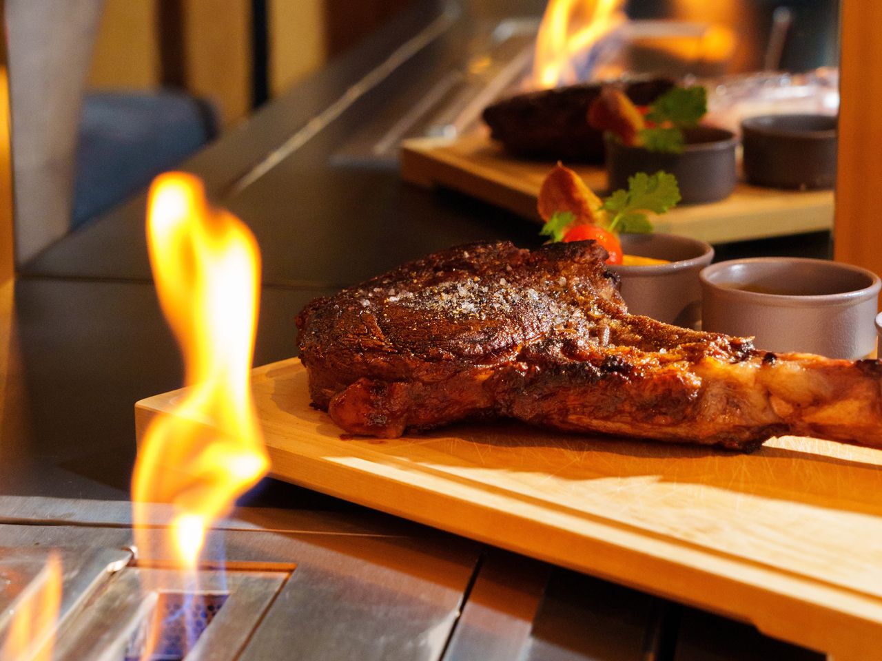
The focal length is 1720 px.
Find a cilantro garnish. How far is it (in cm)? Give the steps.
Location: (626, 206)
Edge pixels: (542, 235), (678, 187)
Apparent size = sqrt((678 - 542)^2 + (235 - 187)^2) = 144 px
True size: about 7.9 cm
Distance = focal length * true size / apparent size = 1720 * 7.9 / 144 = 94.4 cm
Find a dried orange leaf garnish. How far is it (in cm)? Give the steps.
Location: (568, 197)
Edge pixels: (542, 182), (601, 217)
Apparent size = sqrt((601 - 542)^2 + (217 - 182)^2) = 69 px
True size: about 3.7 cm
Distance = focal length * true size / apparent size = 1720 * 3.7 / 69 = 92.2 cm
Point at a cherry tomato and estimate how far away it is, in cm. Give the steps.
Location: (599, 238)
Edge pixels: (572, 228), (621, 251)
Apparent size = sqrt((621 - 572)^2 + (251 - 228)^2) = 54 px
True size: about 2.8 cm
Distance = focal length * true size / apparent size = 1720 * 2.8 / 54 = 89.2 cm
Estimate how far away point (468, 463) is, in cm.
76.1
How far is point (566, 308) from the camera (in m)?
0.808
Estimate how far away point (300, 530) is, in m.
0.753
